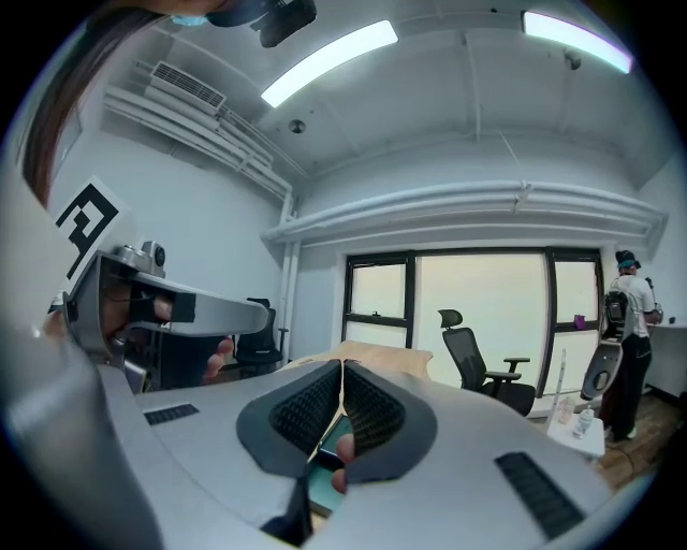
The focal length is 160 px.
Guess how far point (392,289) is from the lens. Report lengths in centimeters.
210.6 centimeters

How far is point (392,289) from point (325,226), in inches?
47.3 inches

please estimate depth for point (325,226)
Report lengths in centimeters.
190.8 centimeters

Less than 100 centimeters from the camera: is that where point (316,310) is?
No

